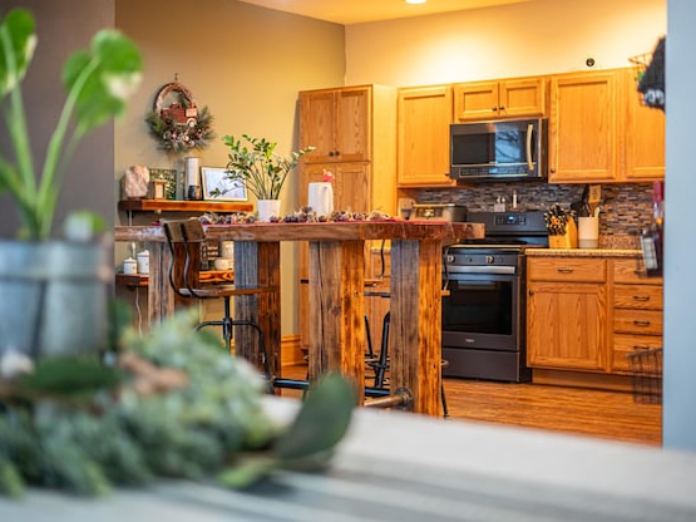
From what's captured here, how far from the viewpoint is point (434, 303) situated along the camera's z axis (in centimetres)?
445

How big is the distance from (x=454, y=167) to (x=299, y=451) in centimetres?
664

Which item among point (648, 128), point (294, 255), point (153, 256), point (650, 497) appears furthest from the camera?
point (294, 255)

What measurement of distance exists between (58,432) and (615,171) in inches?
255

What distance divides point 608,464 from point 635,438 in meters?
4.30

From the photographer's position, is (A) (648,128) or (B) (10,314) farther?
(A) (648,128)

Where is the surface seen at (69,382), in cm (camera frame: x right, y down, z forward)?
(-23, 10, 86)

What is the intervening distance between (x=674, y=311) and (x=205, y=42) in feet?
16.9

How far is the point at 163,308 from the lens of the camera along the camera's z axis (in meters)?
5.01

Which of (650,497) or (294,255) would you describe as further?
(294,255)

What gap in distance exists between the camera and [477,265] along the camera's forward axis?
7065 mm

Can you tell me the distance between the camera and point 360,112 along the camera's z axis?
7742 mm

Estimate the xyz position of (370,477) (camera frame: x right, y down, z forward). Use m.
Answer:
(0.02, 0.19, 0.90)

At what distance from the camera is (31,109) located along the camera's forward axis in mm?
2874

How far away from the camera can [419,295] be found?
14.2ft

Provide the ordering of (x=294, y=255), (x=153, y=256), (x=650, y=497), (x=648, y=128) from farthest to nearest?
(x=294, y=255) > (x=648, y=128) > (x=153, y=256) > (x=650, y=497)

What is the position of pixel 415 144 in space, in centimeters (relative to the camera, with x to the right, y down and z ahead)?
(51, -88, 777)

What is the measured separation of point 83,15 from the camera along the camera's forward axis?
2.94 m

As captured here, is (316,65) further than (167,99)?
Yes

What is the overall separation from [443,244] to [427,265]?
251 mm

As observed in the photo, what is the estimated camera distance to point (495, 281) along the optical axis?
22.9ft

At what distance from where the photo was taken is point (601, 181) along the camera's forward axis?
7.00 meters

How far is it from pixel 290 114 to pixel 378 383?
3.53 m
